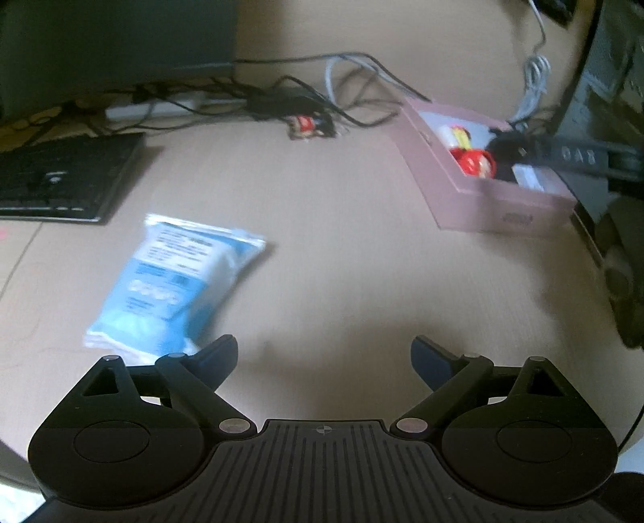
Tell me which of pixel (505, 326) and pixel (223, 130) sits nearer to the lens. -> Pixel (505, 326)
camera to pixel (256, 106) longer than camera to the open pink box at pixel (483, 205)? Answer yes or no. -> Yes
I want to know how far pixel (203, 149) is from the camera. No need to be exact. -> About 332 millimetres
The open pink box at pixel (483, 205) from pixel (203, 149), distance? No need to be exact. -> About 322 millimetres
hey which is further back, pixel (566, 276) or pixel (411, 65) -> Pixel (411, 65)
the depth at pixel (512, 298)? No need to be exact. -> About 247 millimetres
